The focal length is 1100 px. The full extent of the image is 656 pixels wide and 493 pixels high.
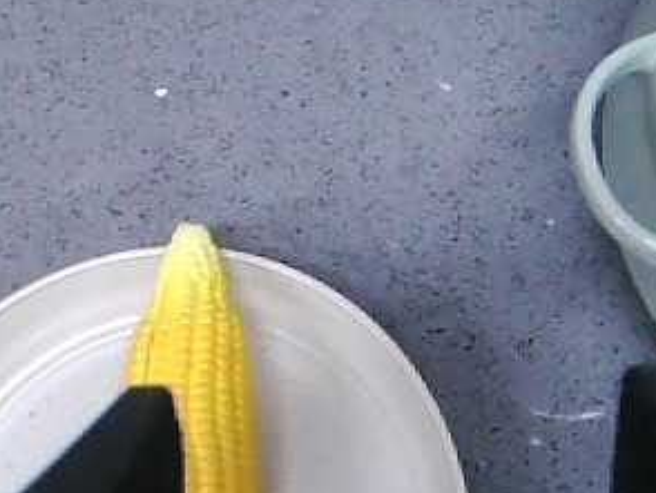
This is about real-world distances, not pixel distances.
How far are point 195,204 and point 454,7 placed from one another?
0.434 ft

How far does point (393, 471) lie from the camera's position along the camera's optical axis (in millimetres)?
374

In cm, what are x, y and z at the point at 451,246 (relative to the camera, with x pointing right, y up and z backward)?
(4.6, 0.0, -41.0)

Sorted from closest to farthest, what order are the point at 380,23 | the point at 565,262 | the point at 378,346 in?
the point at 378,346 < the point at 565,262 < the point at 380,23

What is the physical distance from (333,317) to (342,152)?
75 millimetres

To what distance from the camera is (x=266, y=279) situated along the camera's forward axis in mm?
384

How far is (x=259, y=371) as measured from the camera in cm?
38.9

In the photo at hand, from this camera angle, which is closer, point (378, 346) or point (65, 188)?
point (378, 346)

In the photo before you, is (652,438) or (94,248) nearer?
(652,438)

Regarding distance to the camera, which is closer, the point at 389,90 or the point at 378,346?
the point at 378,346

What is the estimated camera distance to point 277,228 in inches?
16.35

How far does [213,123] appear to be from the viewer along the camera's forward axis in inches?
16.95

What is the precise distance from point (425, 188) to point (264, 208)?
62mm

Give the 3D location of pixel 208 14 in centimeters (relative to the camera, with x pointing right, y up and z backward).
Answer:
(-4.9, 9.5, -44.6)

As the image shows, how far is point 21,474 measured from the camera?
38.1 centimetres

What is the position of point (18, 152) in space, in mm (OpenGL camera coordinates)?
(-118, 36, -430)

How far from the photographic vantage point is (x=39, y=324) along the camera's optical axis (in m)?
0.387

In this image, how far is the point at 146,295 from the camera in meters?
0.391

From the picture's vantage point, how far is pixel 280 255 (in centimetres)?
41.2

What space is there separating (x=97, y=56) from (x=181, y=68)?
0.034m

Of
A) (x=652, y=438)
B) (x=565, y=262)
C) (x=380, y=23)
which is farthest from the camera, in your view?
(x=380, y=23)

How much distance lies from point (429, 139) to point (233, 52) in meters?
0.087

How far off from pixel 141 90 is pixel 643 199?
0.208 m
